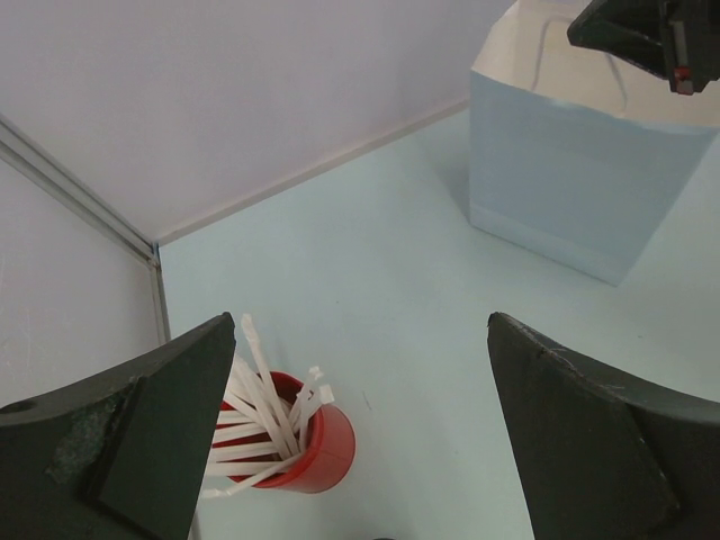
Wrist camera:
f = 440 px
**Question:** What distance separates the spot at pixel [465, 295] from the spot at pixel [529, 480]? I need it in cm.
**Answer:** 48.1 centimeters

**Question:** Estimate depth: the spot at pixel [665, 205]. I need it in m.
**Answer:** 0.385 meters

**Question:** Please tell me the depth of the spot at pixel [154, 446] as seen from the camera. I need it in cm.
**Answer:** 9.4 centimeters

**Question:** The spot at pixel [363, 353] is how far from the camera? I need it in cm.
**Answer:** 57.6 centimeters

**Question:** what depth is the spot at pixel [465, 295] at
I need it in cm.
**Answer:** 58.5 centimeters

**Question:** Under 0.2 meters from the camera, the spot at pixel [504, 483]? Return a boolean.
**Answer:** False

